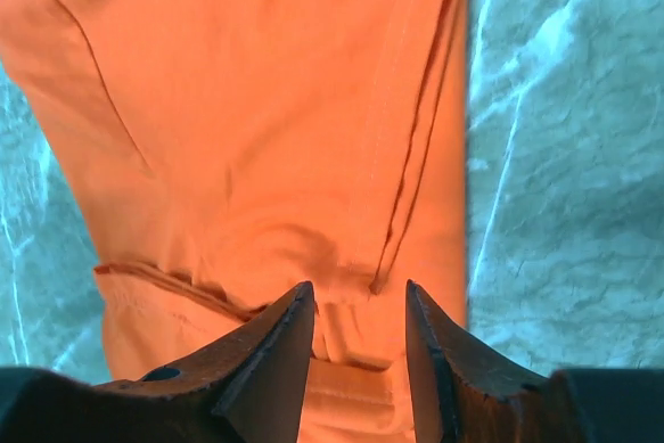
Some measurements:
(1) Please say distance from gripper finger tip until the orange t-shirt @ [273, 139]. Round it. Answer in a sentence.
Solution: The distance separating the orange t-shirt @ [273, 139] from the fingertips is 4 inches.
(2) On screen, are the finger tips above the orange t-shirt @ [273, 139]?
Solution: No.
